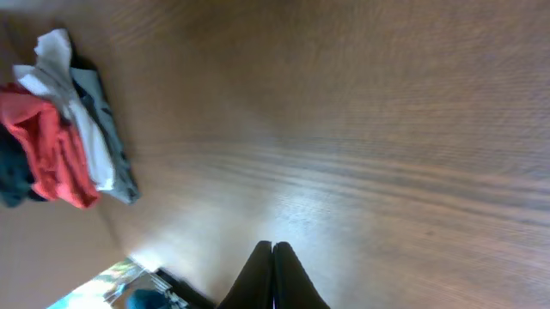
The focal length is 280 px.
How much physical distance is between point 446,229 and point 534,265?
0.045m

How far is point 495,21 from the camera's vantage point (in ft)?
0.426

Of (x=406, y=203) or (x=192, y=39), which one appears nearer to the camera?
(x=406, y=203)

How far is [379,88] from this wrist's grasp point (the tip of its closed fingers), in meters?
0.131

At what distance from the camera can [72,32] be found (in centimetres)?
46.4

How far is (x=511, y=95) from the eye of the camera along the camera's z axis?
137mm

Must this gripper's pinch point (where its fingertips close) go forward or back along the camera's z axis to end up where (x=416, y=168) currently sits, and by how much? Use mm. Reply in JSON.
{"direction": "forward", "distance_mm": 87}

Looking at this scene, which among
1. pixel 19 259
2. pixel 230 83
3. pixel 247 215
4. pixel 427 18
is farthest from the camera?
pixel 19 259

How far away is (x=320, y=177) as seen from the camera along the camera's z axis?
0.783 feet

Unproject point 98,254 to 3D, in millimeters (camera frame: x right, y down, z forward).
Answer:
(-604, 350, 957)

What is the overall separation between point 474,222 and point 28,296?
115.9 cm

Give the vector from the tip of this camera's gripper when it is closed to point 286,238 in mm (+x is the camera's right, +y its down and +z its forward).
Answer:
(16, 58, 209)

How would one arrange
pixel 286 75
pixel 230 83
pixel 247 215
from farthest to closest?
pixel 247 215, pixel 230 83, pixel 286 75

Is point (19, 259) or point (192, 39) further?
point (19, 259)

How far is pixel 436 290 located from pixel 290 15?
0.758 feet

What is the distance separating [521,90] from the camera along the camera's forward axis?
5.27 inches

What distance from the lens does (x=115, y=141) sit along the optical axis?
0.513 metres

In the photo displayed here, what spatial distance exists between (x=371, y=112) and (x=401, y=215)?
0.260ft

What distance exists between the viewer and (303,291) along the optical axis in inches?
2.36

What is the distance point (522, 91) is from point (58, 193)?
59.6 centimetres

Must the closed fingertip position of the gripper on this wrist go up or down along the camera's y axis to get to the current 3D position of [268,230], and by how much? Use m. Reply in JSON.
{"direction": "down", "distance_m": 0.054}

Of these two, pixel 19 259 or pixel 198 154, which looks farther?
pixel 19 259

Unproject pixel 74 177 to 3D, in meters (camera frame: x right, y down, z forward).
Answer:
(-0.339, 0.041, 0.473)

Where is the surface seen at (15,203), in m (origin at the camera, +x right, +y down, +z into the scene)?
(-0.449, 0.088, 0.483)

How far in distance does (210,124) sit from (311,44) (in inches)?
6.22

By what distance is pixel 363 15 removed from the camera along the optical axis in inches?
6.52

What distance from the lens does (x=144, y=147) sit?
458 mm
